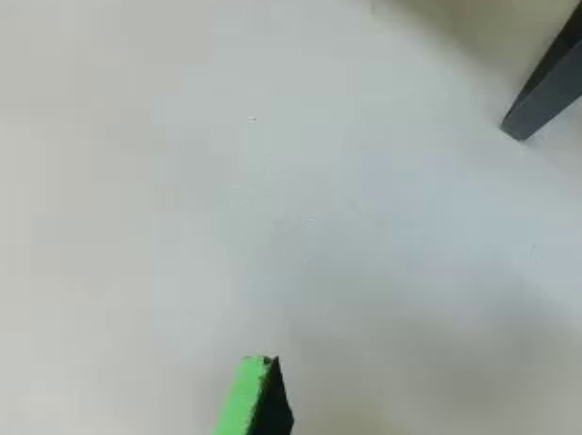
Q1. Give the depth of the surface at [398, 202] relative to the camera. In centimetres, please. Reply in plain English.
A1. From the viewpoint of this photo, the surface at [398, 202] is 24.2 centimeters away.

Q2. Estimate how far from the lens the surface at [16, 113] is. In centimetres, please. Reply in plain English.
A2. The depth of the surface at [16, 113] is 25.8 centimeters.

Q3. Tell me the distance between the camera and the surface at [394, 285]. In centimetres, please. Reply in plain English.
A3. The scene depth at the surface at [394, 285] is 24.1 centimeters.

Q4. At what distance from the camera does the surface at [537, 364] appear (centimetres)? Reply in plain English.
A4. The z-distance from the camera to the surface at [537, 364] is 23.4 centimeters.

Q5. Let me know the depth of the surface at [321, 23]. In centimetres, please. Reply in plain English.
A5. The surface at [321, 23] has a depth from the camera of 25.0 centimeters.

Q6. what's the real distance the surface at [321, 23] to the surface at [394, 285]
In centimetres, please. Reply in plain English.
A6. A string stretched from the surface at [321, 23] to the surface at [394, 285] would measure 10.1 centimeters.

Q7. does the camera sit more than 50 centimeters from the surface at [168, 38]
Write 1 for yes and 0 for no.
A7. 0

